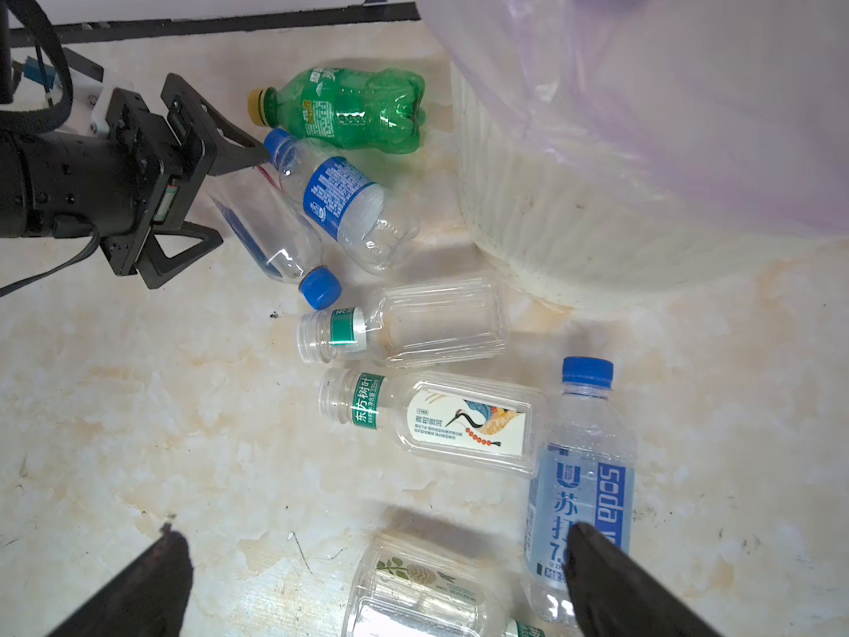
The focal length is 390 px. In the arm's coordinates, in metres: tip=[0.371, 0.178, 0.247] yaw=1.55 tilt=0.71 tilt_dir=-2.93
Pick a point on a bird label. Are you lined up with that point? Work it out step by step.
Bird label: at (460, 426)
Spot straight below the gripper: (423, 462)
Gap right in the picture ≈ 0.026 m
Gap up in the picture ≈ 0.025 m
Picture right, in the arm's axes = (cos(yaw), sin(yaw)) = (cos(1.55), sin(1.55)) = (0.021, 1.000)
Picture up, in the arm's axes = (-sin(yaw), cos(yaw)) = (-1.000, 0.021)
Move = gap right × picture right + gap up × picture up = 0.026 × (0.021, 1.000) + 0.025 × (-1.000, 0.021) = (-0.024, 0.027) m
Target = tip + move = (0.371, 0.178) + (-0.024, 0.027) = (0.347, 0.205) m
Distance to move = √((-0.024)² + 0.027²) = 0.036 m
Lined up (within 0.02 m)? 0.036 ≥ 0.02, so no
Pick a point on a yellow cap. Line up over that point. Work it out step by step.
Yellow cap: at (256, 107)
Spot straight below the gripper: (423, 462)
Gap right in the picture ≈ -0.144 m
Gap up in the picture ≈ 0.291 m
Picture right, in the arm's axes = (cos(yaw), sin(yaw)) = (cos(1.55), sin(1.55)) = (0.021, 1.000)
Picture up, in the arm's axes = (-sin(yaw), cos(yaw)) = (-1.000, 0.021)
Move = gap right × picture right + gap up × picture up = -0.144 × (0.021, 1.000) + 0.291 × (-1.000, 0.021) = (-0.294, -0.138) m
Target = tip + move = (0.371, 0.178) + (-0.294, -0.138) = (0.077, 0.040) m
Distance to move = √((-0.294)² + (-0.138)²) = 0.325 m
Already lined up (within 0.02 m)? 0.325 ≥ 0.02, so no
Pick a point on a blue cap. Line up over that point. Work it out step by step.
Blue cap: at (321, 289)
Spot straight below the gripper: (423, 462)
Gap right in the picture ≈ -0.081 m
Gap up in the picture ≈ 0.126 m
Picture right, in the arm's axes = (cos(yaw), sin(yaw)) = (cos(1.55), sin(1.55)) = (0.021, 1.000)
Picture up, in the arm's axes = (-sin(yaw), cos(yaw)) = (-1.000, 0.021)
Move = gap right × picture right + gap up × picture up = -0.081 × (0.021, 1.000) + 0.126 × (-1.000, 0.021) = (-0.128, -0.078) m
Target = tip + move = (0.371, 0.178) + (-0.128, -0.078) = (0.243, 0.100) m
Distance to move = √((-0.128)² + (-0.078)²) = 0.150 m
Already lined up (within 0.02 m)? 0.150 ≥ 0.02, so no
